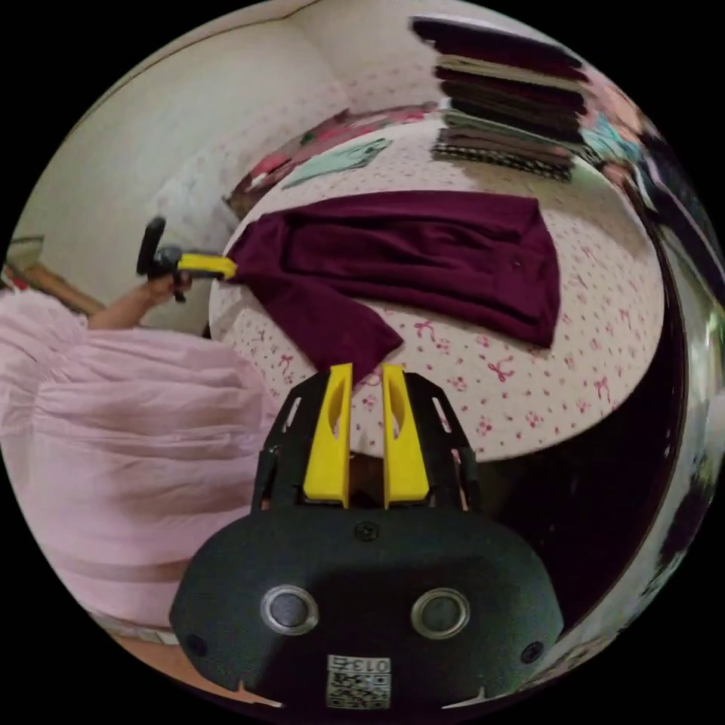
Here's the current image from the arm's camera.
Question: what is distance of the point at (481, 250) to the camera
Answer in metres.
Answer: 0.216 m.

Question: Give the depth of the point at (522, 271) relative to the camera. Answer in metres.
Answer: 0.188 m.

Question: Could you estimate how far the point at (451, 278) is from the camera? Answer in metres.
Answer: 0.218 m.

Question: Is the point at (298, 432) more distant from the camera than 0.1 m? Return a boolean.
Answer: False

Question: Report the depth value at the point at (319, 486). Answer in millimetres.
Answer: 61 mm.

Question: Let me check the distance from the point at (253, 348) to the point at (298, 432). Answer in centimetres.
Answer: 30.3 cm.

